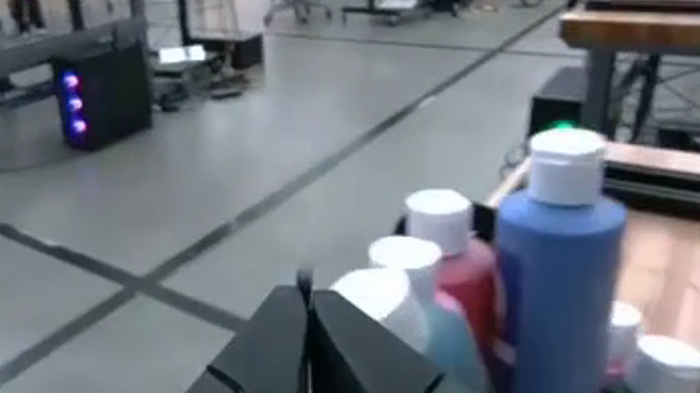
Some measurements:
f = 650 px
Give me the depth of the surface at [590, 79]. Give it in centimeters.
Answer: about 170.8 centimeters
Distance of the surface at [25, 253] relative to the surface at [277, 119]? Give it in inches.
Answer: about 69.9 inches
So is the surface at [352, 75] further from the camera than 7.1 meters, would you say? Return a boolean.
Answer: false
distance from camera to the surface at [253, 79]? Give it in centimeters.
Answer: about 452.3 centimeters
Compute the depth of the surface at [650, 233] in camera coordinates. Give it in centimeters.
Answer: about 63.9 centimeters
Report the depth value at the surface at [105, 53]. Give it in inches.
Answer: about 128.9 inches
